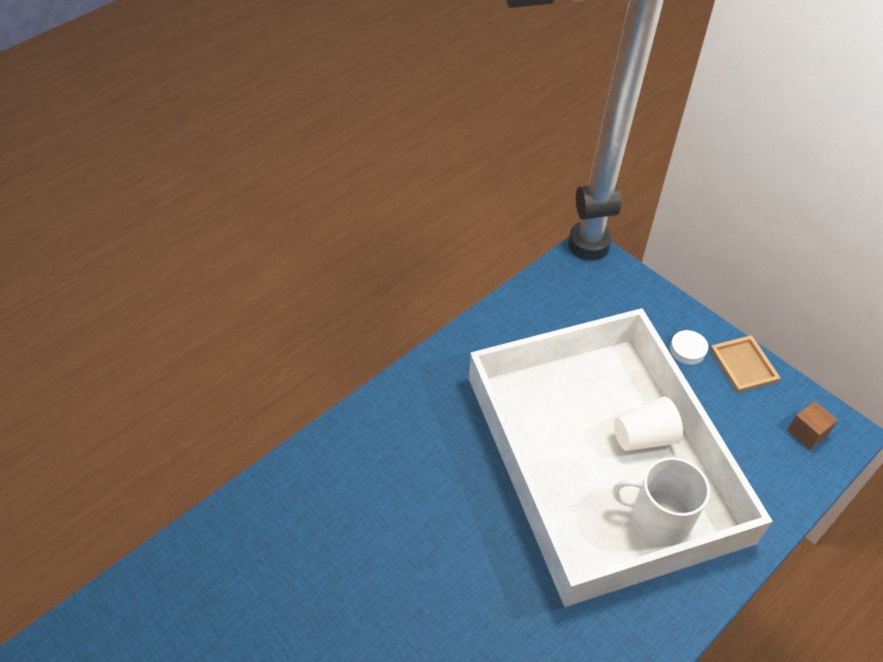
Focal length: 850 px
the cup near x=649, y=426 depth (from camera) ... 1.27 m
the cap near x=688, y=347 depth (from camera) ... 1.43 m
less depth (point x=581, y=368 vs point x=638, y=506) ... point x=638, y=506
